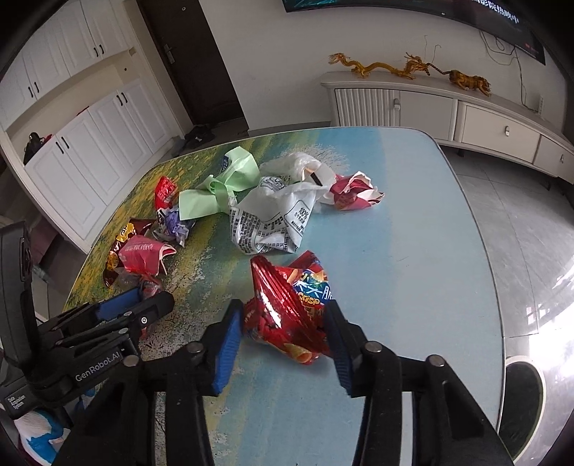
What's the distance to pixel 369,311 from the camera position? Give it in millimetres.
Pixel 369,311 sits about 139 mm away.
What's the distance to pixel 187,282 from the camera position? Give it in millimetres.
Pixel 187,282 sits about 196 mm away.
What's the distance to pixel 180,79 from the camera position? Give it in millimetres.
Pixel 180,79 sits about 1560 mm away.
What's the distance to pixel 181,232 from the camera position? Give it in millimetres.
Pixel 181,232 sits about 221 mm away.
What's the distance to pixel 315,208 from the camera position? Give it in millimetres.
Pixel 315,208 sits about 208 mm away.
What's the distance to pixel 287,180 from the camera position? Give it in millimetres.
Pixel 287,180 sits about 236 mm away.
